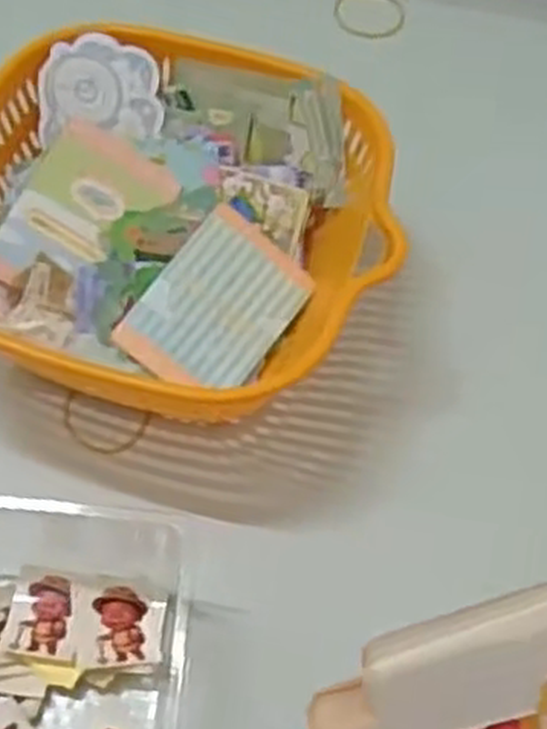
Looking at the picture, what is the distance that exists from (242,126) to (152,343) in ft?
0.410

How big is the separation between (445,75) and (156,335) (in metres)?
0.297

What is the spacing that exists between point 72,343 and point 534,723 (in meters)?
0.268

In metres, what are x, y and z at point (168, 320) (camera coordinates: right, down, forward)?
(-0.050, -0.021, 0.452)

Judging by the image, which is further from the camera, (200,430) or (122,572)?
(200,430)

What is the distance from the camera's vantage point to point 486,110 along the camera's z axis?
0.616m

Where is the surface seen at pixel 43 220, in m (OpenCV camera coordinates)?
(-0.111, -0.069, 0.453)

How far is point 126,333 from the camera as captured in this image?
1.479ft

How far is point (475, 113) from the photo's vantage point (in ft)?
2.024

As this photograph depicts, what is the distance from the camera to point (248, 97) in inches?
18.98

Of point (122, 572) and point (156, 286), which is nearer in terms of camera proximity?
point (122, 572)

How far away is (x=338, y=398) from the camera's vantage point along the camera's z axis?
46.7 centimetres

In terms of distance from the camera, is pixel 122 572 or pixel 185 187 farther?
pixel 185 187

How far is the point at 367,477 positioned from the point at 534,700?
0.180 metres

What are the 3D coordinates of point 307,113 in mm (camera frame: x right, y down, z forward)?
(17, -124, 477)

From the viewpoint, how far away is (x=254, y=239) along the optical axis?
0.471m

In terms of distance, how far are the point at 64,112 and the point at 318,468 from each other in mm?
215

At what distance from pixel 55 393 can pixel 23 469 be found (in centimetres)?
4.3

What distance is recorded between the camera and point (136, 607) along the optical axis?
39.7cm

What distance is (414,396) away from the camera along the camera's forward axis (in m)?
0.477

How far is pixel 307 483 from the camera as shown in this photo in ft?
1.442
